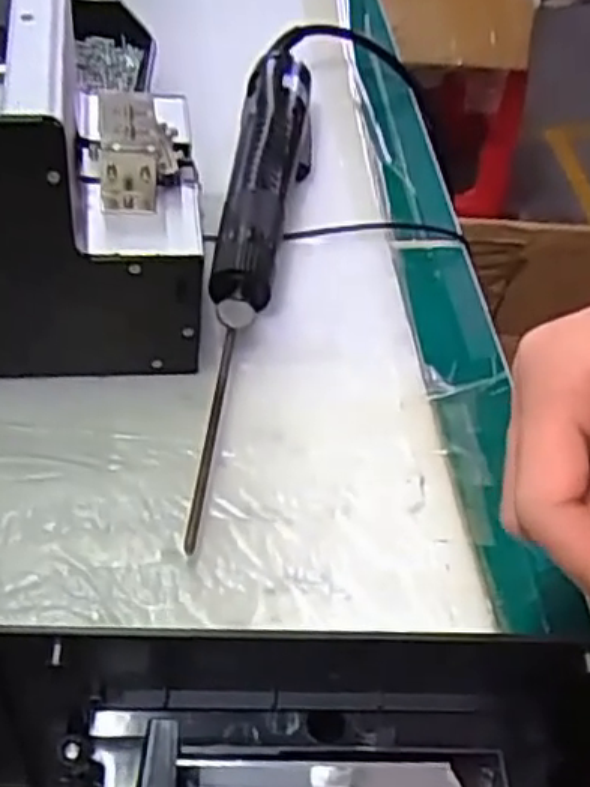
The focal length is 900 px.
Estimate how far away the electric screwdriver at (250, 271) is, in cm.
47.8
